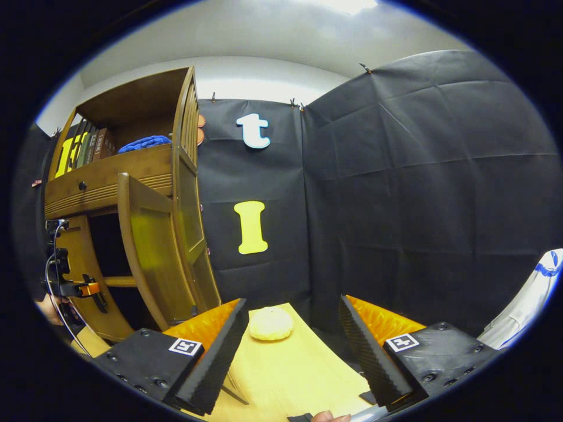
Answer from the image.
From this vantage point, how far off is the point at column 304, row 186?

From where the picture was taken, the point at column 304, row 186 is about 123.4 centimeters away.

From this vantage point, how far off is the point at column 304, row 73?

From where the picture was taken, the point at column 304, row 73 is about 143.0 centimeters away.

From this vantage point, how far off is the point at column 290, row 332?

From where the picture was taken, the point at column 290, row 332 is about 58.2 centimeters away.

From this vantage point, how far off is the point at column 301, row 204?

From where the picture was taken, the point at column 301, row 204 is about 120.8 centimeters away.

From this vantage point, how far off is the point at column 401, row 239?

From where the picture was taken, the point at column 401, row 239 is about 62.6 centimeters away.

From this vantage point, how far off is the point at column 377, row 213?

From where the picture was taken, the point at column 377, row 213 is about 73.5 centimeters away.

